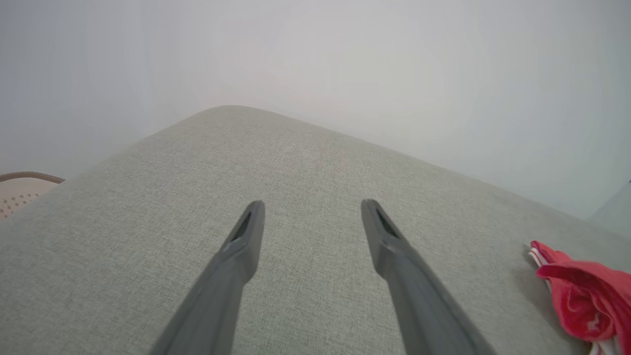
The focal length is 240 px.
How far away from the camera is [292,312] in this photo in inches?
7.37

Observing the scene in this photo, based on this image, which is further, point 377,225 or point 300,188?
point 300,188

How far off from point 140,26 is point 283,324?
76.2cm

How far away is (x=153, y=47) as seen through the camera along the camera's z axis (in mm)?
624

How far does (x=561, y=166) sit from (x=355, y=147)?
0.587 m

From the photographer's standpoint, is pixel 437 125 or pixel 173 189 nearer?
pixel 173 189

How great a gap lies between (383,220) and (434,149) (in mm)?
623

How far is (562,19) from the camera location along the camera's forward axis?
44.6cm

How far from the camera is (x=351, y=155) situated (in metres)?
0.396

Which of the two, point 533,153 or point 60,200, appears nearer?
point 60,200

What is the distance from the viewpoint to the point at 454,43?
1.652ft

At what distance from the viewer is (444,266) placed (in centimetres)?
24.5

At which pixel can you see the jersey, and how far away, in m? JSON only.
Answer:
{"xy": [577, 296], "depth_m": 0.207}

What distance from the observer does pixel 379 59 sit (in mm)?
546

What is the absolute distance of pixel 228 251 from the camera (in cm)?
7.8

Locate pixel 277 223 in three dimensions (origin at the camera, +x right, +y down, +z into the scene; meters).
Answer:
(-0.037, 0.055, 0.243)

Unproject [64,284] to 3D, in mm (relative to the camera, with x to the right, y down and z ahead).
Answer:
(-174, 80, 158)

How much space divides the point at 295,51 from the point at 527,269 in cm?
57.2
